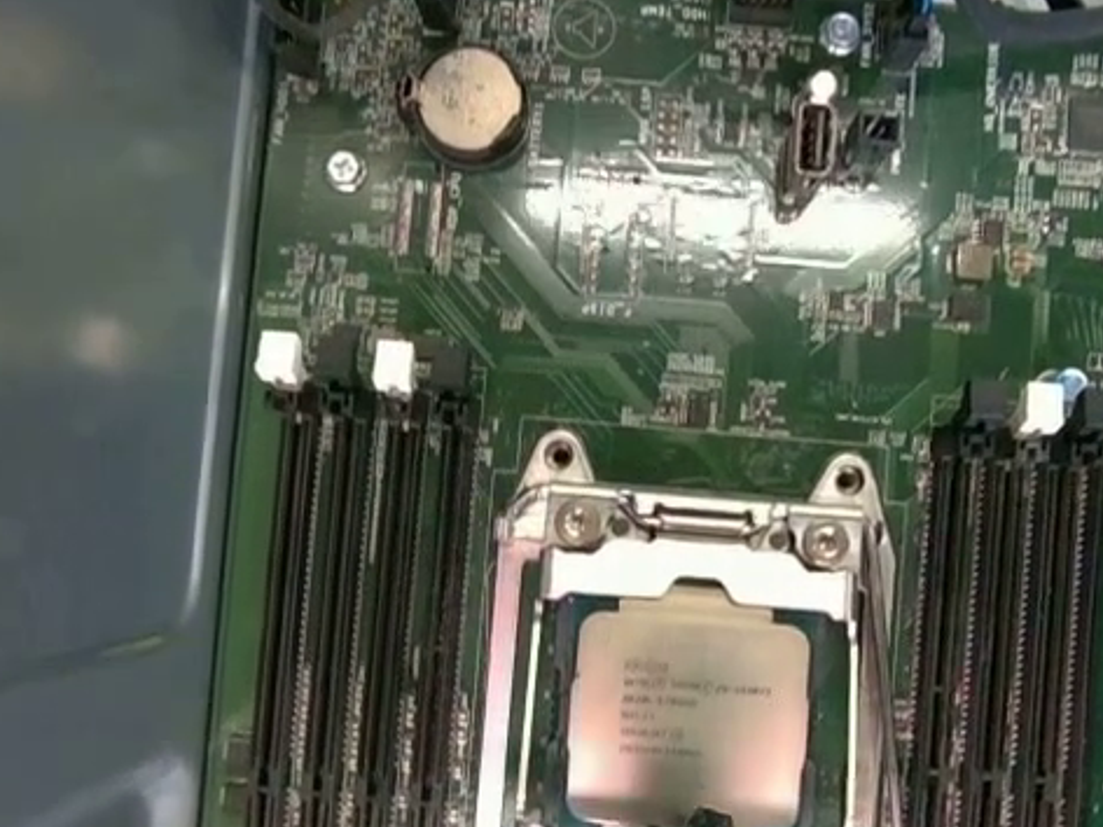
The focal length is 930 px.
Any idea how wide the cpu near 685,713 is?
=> 0.044 m
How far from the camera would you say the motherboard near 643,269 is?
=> 0.182 m
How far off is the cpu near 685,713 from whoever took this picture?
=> 0.170 m
